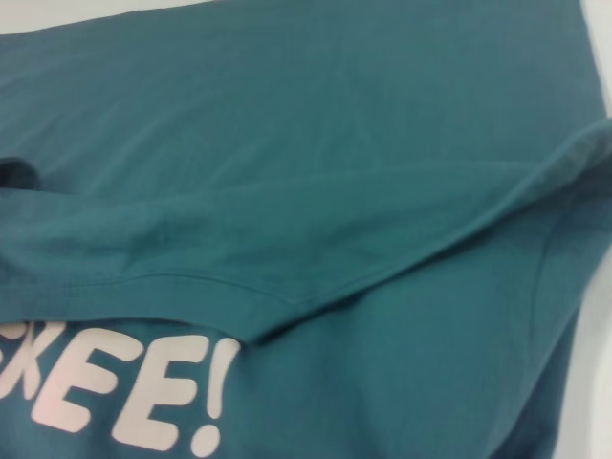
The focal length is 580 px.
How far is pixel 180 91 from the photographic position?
0.415 meters

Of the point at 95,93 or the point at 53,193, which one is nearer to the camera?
the point at 53,193

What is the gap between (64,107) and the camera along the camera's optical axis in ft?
1.427

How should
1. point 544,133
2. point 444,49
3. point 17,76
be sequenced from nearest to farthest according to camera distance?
point 544,133 → point 444,49 → point 17,76

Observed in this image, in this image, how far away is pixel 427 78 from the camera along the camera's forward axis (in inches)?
14.42

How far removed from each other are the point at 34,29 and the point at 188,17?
0.178 meters

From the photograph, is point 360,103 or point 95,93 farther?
point 95,93

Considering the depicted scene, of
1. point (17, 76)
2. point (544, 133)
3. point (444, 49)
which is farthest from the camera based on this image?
point (17, 76)

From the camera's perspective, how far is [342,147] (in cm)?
34.1

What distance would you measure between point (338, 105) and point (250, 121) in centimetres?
5.9

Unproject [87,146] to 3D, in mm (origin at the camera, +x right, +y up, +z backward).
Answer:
(-151, 57, -393)

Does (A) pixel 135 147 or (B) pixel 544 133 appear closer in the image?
(B) pixel 544 133

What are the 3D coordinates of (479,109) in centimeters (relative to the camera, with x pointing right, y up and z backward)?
(9.7, 7.1, -33.9)

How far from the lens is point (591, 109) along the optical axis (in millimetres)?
321

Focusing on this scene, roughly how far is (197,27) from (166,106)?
102 mm

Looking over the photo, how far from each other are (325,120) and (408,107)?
0.168ft

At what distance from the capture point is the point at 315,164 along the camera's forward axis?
1.103 feet

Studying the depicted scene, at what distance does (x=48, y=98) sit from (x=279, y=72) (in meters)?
0.185

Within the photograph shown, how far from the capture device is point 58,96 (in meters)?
0.449

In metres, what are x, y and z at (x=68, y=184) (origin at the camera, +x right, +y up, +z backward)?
(-0.155, 0.030, -0.372)

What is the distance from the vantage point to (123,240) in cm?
30.5

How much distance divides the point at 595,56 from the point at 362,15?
0.534 ft

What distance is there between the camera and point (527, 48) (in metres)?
0.366
